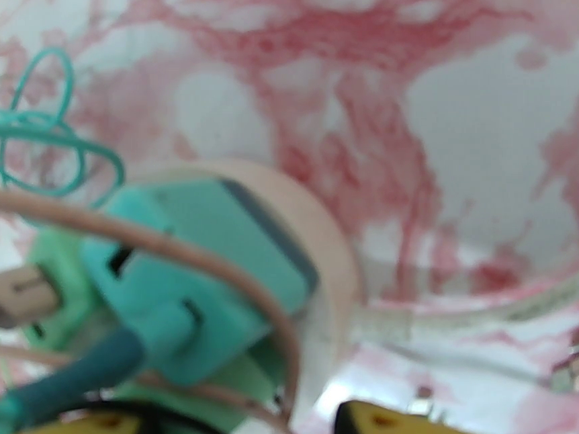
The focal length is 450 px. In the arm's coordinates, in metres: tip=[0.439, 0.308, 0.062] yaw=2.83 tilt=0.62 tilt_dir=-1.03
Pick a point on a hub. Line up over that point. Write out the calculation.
Hub: pixel (336, 263)
Where the gripper would land: (316, 369)
Error right in the image ≈ 0.000 m
Error up in the image ≈ 0.028 m
Image right, in the arm's axes = (cos(yaw), sin(yaw)) = (cos(2.83), sin(2.83)) = (-0.952, 0.307)
Image up, in the arm's axes = (-sin(yaw), cos(yaw)) = (-0.307, -0.952)
Move = error right × image right + error up × image up = 0.000 × (-0.952, 0.307) + 0.028 × (-0.307, -0.952) = (-0.009, -0.027) m
Goal = tip + move = (0.439, 0.308) + (-0.009, -0.027) = (0.430, 0.281) m
Distance to move = √((-0.009)² + (-0.027)²) = 0.028 m
Already lined up (within 0.02 m)? 0.028 ≥ 0.02, so no
